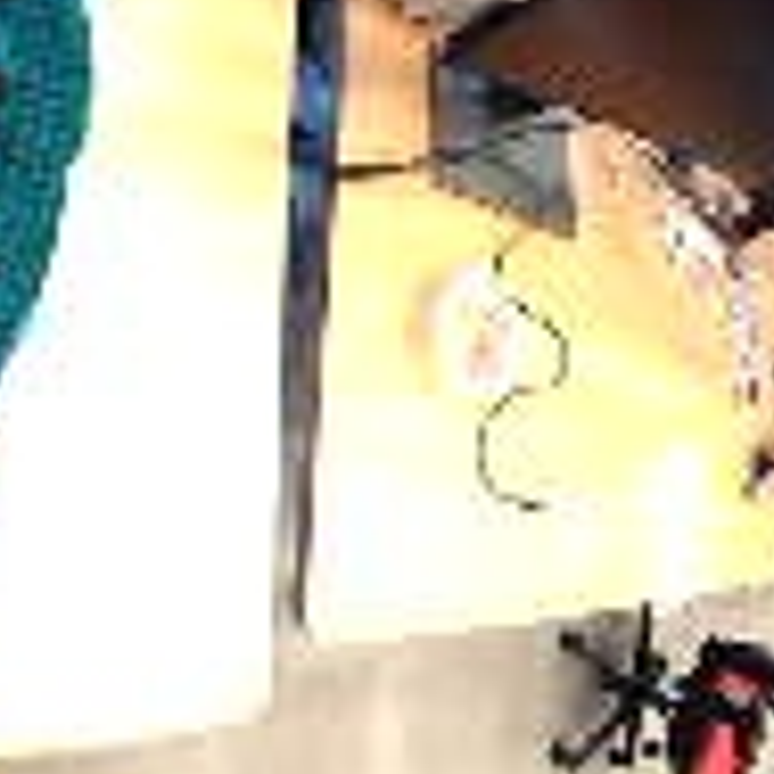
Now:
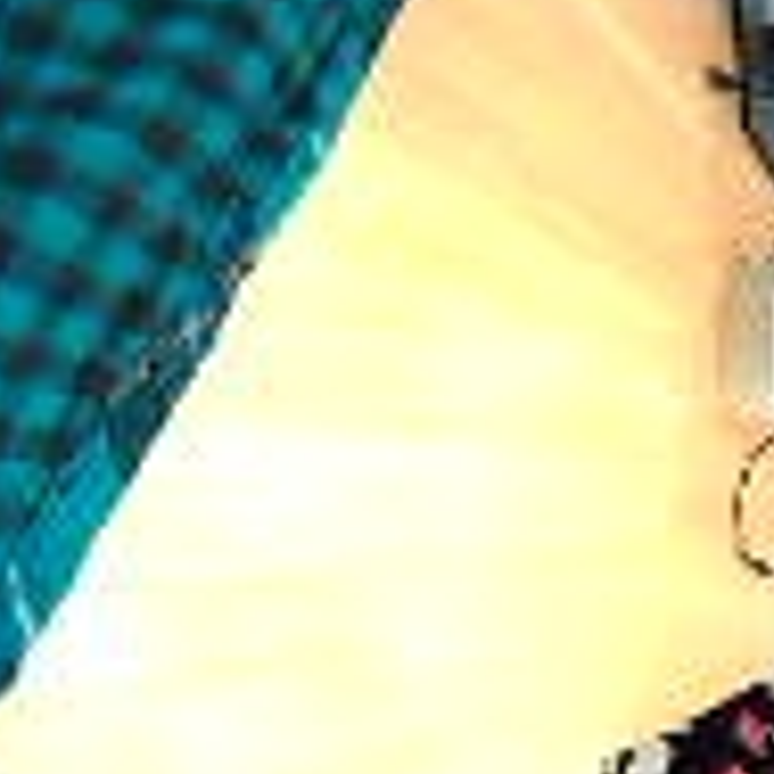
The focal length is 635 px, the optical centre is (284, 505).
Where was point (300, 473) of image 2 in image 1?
[19, 460]
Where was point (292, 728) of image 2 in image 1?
[30, 549]
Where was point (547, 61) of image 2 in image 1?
[133, 268]
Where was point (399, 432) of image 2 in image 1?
[60, 442]
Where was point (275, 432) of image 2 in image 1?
[8, 448]
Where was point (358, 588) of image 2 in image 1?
[51, 498]
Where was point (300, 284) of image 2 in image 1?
[11, 400]
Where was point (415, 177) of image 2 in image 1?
[57, 349]
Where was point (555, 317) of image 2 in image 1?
[145, 383]
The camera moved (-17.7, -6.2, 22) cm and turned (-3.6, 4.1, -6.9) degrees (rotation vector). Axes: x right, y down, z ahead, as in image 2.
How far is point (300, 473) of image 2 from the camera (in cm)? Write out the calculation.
Same point in image 1: (19, 460)
Lens distortion: too large to triangulate
Depth by eye ≈ 12.0 cm
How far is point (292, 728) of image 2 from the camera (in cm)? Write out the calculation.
Same point in image 1: (30, 549)
Lens distortion: too large to triangulate
Depth by eye ≈ 12.8 cm
